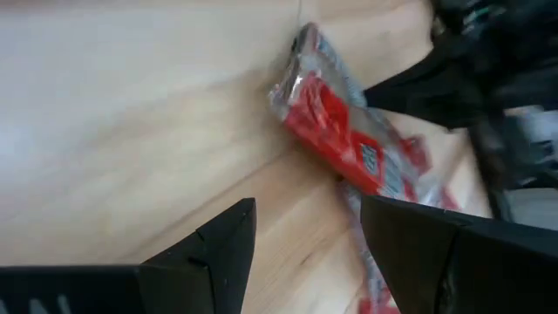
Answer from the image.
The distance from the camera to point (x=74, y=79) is 0.117 m.
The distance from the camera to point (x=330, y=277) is 0.217 m.
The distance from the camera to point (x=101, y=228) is 0.114 m.
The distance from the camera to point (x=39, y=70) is 0.109 m.
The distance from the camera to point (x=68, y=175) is 0.110 m.
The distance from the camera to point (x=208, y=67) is 0.170 m.
